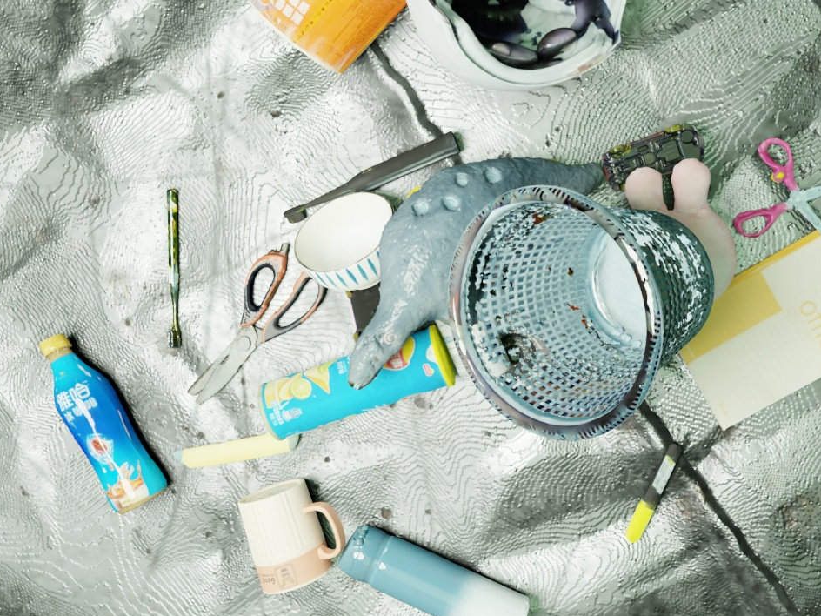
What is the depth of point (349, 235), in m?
0.836
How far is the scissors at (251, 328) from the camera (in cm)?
92.6
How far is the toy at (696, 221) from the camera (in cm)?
84.7
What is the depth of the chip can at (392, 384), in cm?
89.0
